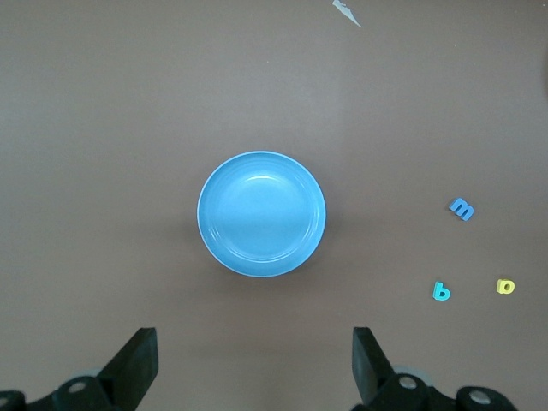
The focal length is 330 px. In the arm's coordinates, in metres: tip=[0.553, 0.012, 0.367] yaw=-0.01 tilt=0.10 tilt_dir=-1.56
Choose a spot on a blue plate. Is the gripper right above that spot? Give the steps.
Blue plate: at (261, 205)
Spot straight below the gripper: (269, 204)
Error right in the image ≈ -0.013 m
Error up in the image ≈ -0.001 m
Image right, in the arm's axes = (cos(yaw), sin(yaw)) = (cos(-0.01), sin(-0.01)) = (1.000, -0.010)
Image up, in the arm's axes = (-sin(yaw), cos(yaw)) = (0.010, 1.000)
Move = error right × image right + error up × image up = -0.013 × (1.000, -0.010) + (-0.001) × (0.010, 1.000) = (-0.013, -0.001) m
New position = tip + move = (0.553, 0.012) + (-0.013, -0.001) = (0.540, 0.011) m
Distance to move = √((-0.013)² + (-0.001)²) = 0.013 m
Lined up (within 0.02 m)? 0.013 < 0.02, so yes
